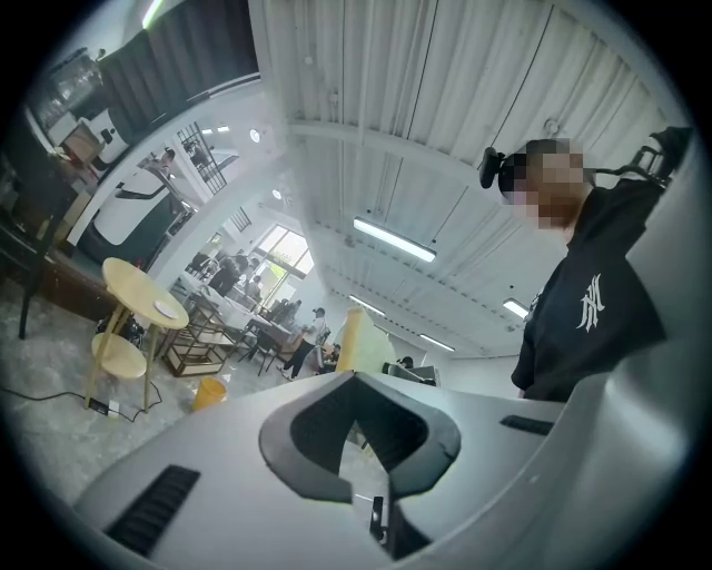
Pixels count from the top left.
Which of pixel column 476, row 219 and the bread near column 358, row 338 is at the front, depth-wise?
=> bread near column 358, row 338
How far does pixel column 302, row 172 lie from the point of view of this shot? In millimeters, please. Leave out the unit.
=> 2069
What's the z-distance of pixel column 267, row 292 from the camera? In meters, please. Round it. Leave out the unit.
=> 5.19
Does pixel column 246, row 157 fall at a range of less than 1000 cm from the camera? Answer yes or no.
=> Yes.
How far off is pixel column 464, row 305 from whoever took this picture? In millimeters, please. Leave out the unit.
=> 2871
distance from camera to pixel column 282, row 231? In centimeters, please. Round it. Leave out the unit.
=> 604
